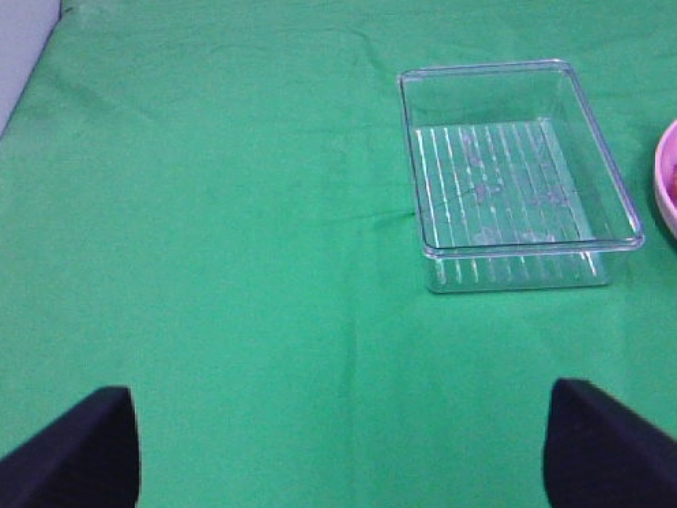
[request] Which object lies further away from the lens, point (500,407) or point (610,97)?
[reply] point (610,97)
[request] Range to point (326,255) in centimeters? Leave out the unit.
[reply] 46.7
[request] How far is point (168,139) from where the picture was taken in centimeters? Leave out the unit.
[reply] 55.6
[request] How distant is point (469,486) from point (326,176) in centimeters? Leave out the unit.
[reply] 25.7
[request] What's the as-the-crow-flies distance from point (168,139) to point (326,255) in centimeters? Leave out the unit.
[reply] 18.6
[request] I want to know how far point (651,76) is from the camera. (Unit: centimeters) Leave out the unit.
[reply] 58.2
